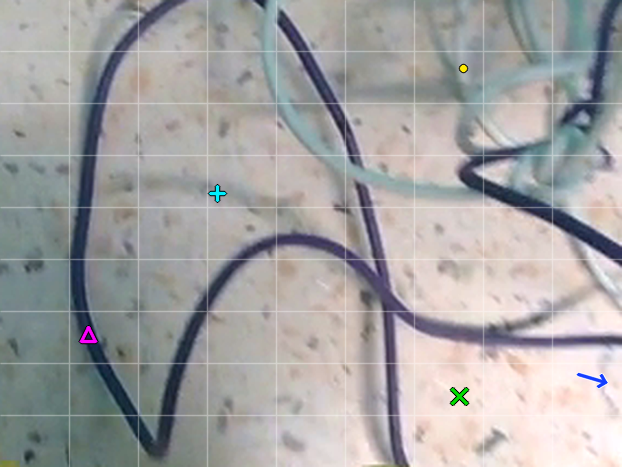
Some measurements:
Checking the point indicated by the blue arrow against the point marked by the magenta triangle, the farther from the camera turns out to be the point indicated by the blue arrow.
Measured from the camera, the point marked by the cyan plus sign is 12.4 cm away.
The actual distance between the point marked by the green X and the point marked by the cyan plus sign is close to 5.1 cm.
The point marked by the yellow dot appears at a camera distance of 14.1 cm.
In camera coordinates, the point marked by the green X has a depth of 14.0 cm.
